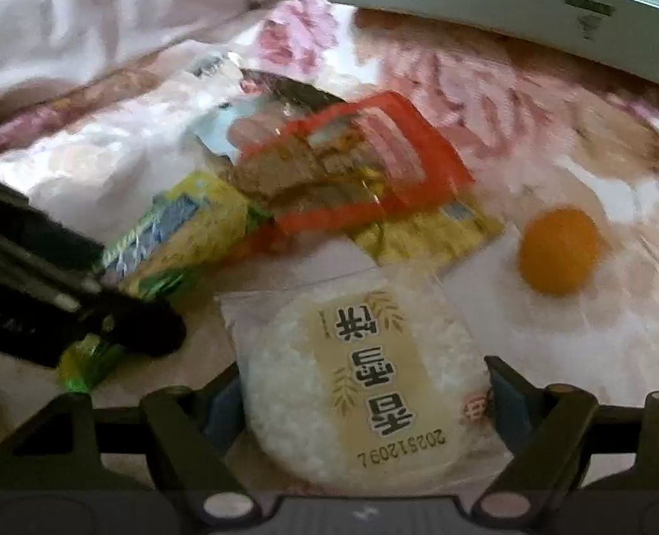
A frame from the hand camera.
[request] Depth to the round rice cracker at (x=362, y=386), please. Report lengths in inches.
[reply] 4.4 inches
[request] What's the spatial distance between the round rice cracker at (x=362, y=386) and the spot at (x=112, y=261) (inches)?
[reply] 4.9 inches
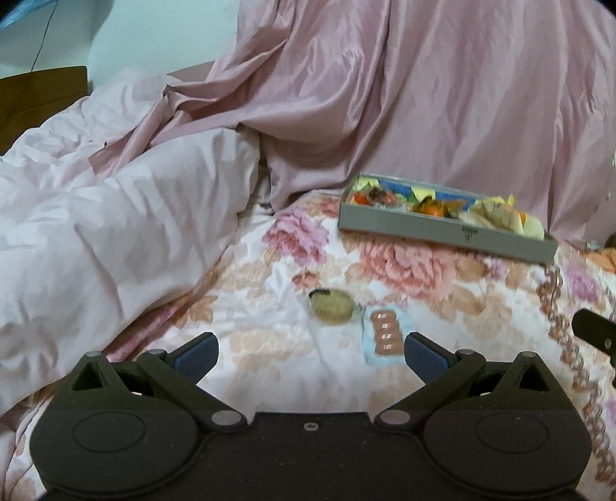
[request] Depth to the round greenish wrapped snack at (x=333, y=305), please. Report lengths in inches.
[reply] 13.0 inches
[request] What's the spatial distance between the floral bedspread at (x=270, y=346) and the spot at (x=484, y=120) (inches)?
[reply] 25.7 inches
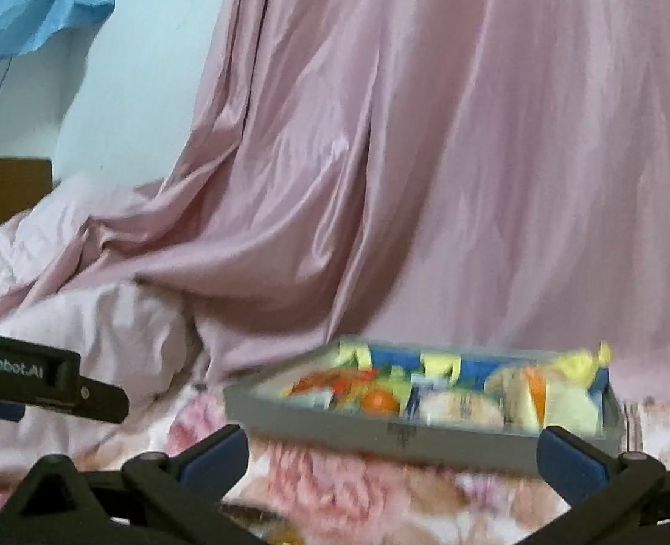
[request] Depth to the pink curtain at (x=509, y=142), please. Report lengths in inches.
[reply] 23.8 inches
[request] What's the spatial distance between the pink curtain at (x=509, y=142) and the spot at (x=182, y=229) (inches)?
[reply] 20.4 inches
